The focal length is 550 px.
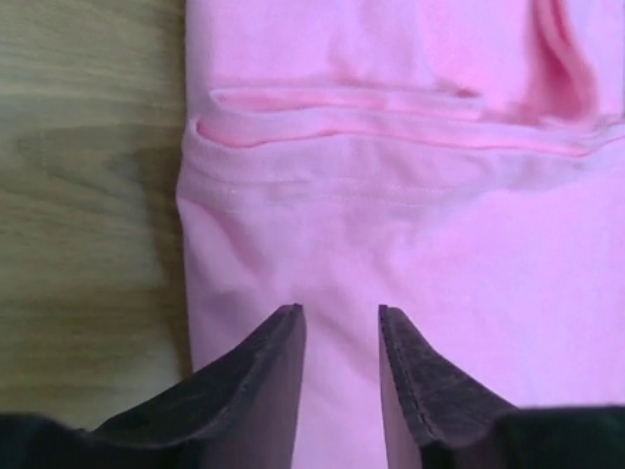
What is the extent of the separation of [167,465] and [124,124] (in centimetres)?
13.4

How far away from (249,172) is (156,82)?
0.140 feet

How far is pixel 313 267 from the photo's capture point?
177 millimetres

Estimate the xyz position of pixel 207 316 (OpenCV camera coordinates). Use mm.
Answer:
(-31, 25, 167)

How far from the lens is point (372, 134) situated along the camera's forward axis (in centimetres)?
17.1

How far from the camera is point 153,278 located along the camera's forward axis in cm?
17.2

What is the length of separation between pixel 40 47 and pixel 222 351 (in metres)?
0.098

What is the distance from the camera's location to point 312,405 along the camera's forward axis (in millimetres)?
189

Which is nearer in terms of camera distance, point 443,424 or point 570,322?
point 443,424

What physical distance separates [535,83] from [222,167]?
0.477 ft

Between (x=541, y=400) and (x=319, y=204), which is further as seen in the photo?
(x=541, y=400)

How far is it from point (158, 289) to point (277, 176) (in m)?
0.052

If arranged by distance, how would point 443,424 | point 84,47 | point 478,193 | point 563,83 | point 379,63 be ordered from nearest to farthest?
point 443,424
point 84,47
point 379,63
point 478,193
point 563,83

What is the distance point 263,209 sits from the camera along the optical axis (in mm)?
161

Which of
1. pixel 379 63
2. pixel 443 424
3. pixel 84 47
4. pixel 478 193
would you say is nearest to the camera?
pixel 443 424

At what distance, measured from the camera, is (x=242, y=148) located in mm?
150

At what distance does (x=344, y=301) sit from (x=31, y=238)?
0.094m

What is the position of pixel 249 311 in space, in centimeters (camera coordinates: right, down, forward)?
(-1.9, 2.3, 16.9)

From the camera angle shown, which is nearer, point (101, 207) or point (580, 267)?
point (101, 207)

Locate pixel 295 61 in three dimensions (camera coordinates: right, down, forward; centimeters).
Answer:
(-0.5, -5.2, 16.7)

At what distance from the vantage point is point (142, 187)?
16.8 centimetres

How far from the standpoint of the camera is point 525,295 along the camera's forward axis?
23.2 centimetres

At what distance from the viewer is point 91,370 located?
0.165m
